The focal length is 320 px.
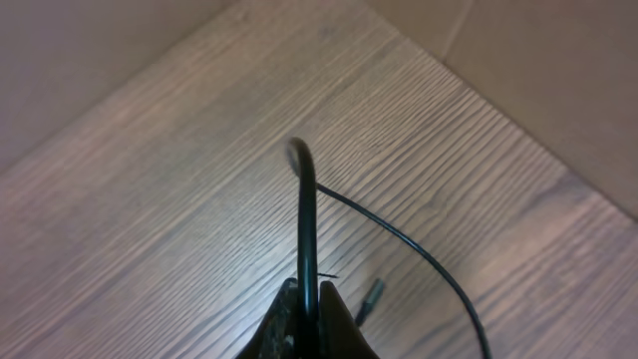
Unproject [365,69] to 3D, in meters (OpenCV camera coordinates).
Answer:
(0.052, -0.115, 0.340)

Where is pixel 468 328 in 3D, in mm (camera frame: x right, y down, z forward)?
(125, 124, 264)

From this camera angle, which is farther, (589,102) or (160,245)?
(160,245)

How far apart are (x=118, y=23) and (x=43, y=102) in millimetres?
106

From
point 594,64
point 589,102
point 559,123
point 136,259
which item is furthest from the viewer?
point 136,259

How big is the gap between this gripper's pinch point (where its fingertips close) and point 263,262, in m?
0.204

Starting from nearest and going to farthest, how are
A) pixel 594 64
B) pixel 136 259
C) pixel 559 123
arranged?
pixel 594 64, pixel 559 123, pixel 136 259

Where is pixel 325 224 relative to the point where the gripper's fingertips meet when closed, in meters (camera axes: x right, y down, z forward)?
(0.009, 0.008, 0.201)

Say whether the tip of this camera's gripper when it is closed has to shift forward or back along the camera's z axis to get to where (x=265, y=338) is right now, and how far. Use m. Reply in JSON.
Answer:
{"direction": "back", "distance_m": 0.032}

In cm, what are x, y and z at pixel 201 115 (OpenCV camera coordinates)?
(-11.9, -6.5, 33.7)

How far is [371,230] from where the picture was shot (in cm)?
29.2

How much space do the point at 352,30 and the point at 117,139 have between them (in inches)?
10.89

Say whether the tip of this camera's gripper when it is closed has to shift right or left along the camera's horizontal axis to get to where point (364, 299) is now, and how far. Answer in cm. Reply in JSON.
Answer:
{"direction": "right", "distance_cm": 4.2}

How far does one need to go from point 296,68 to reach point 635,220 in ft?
1.125

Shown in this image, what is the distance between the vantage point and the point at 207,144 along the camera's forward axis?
12.86 inches

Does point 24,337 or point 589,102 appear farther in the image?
point 24,337

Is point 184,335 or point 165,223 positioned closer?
point 184,335

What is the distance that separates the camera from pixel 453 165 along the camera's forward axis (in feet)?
0.999

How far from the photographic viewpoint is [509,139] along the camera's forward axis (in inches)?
12.12

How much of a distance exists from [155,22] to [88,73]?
0.085 metres

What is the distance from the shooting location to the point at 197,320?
0.915 feet

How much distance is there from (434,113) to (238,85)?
0.204m

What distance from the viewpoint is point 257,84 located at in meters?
0.343

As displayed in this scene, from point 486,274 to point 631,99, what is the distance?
6.38 inches

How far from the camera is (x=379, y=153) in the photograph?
312mm

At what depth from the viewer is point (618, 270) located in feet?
0.884

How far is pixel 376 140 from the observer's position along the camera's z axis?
0.316 meters
